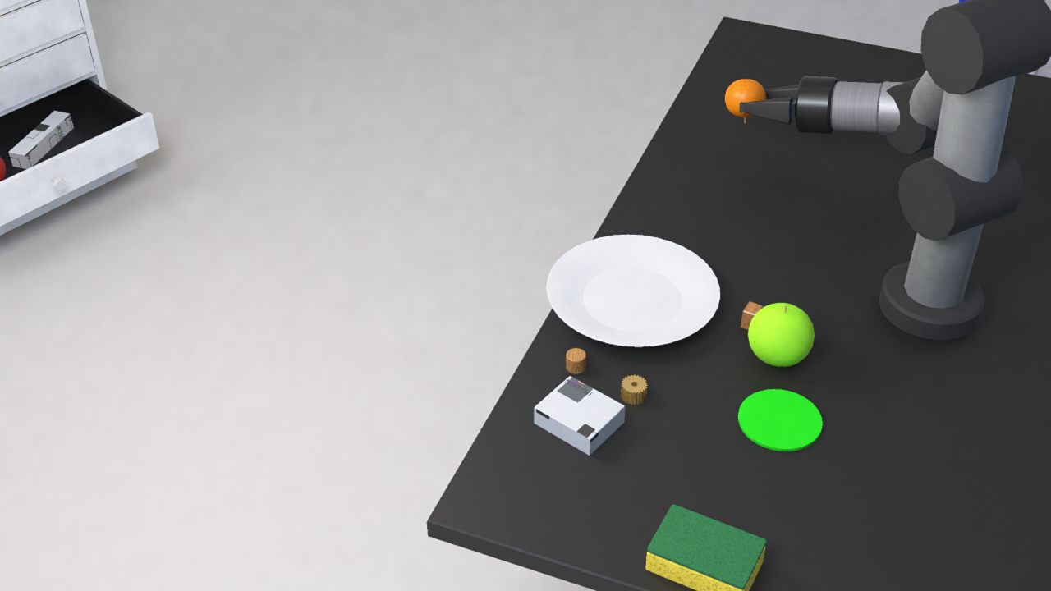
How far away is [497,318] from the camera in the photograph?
8.782ft

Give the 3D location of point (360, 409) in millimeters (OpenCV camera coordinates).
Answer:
(-309, 213, 2484)

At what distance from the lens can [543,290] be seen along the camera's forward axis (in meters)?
2.74

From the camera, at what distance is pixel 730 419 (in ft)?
5.33

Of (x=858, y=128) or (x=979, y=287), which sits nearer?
(x=979, y=287)

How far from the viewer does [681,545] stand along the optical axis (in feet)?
4.69

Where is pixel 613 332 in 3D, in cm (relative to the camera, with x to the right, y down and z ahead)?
(11.5, 4.9, 173.2)

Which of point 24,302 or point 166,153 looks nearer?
point 24,302

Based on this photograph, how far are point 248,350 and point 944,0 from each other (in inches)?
87.77

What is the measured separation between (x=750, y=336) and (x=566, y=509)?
1.133 feet

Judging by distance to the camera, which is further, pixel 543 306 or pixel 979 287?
pixel 543 306

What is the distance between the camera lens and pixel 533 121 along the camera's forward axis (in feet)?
10.58

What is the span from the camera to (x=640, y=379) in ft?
5.41

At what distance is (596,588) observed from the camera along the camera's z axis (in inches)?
57.57

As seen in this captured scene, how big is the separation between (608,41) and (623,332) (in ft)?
6.31

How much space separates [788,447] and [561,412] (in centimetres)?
27.5

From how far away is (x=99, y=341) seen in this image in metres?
2.63
